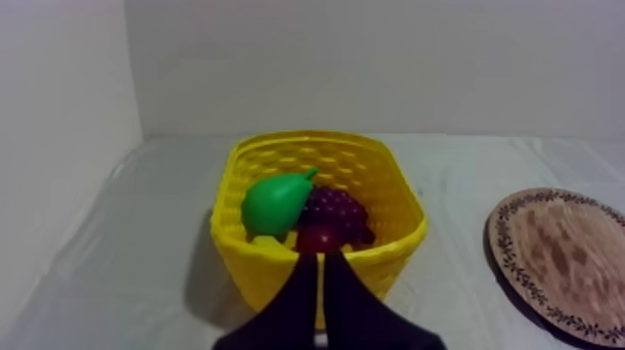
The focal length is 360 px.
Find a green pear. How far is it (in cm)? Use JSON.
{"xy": [273, 203], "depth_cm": 37.4}
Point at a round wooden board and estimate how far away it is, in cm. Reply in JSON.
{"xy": [558, 261], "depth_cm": 35.2}
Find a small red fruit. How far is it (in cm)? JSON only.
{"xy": [321, 236], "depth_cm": 37.8}
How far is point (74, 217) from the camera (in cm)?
44.9
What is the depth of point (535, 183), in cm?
50.5
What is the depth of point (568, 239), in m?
0.381
